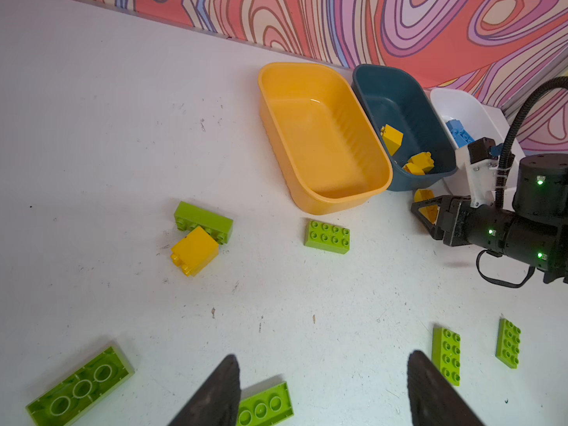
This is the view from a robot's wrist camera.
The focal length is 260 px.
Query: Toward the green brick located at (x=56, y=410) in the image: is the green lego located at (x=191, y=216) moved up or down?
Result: down
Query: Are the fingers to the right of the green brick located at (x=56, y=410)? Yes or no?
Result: Yes
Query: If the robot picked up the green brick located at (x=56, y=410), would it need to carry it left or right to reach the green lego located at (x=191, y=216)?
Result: right
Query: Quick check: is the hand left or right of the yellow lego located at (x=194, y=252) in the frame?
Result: right
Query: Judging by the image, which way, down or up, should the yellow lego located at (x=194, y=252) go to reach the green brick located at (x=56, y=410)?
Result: down
